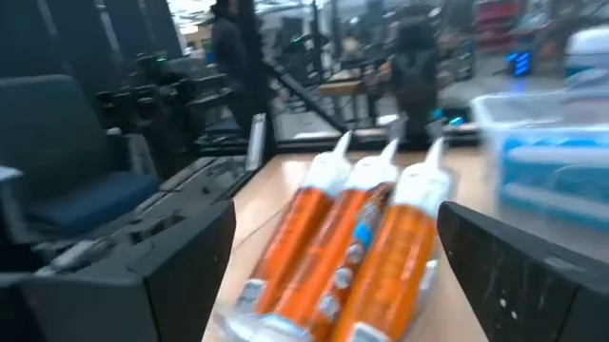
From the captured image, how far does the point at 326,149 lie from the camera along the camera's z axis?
2.524 feet

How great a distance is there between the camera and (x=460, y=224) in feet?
0.30

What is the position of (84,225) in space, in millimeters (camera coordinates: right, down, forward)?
(-946, 229, 1312)

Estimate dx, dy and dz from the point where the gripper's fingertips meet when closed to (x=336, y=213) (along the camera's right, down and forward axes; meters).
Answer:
(0.019, 0.019, 0.176)

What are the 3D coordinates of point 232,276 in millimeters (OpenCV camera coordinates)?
(-88, 129, 378)

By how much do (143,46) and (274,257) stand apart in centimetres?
256.4

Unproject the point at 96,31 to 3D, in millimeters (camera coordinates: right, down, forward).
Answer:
(-1379, -932, 2025)

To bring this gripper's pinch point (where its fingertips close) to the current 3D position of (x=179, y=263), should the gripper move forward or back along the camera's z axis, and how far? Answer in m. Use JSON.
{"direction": "back", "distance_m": 0.039}

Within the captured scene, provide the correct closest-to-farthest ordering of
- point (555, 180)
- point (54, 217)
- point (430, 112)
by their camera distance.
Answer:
1. point (555, 180)
2. point (430, 112)
3. point (54, 217)

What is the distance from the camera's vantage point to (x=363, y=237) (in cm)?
27.1

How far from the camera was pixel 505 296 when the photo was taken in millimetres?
75

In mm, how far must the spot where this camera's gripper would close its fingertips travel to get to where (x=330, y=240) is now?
160

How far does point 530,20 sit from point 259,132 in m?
3.84

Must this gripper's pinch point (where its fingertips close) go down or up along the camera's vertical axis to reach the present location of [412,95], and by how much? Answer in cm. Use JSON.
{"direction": "up", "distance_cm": 15.0}

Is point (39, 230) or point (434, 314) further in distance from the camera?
point (39, 230)

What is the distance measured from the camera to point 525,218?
40.4 cm

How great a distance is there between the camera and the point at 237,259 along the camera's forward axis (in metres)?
0.41

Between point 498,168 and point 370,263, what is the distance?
9.82 inches

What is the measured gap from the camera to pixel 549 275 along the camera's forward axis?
0.205ft

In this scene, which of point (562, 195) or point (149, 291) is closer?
point (149, 291)

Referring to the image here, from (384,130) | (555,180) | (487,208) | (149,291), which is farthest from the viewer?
(384,130)

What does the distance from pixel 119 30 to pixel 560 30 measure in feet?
13.39

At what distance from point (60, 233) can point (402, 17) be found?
1.52 meters

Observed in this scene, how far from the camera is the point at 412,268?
0.24 metres

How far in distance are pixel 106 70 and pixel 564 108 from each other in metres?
2.46

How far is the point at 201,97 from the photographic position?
86.7cm

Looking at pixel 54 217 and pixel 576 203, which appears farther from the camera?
pixel 54 217
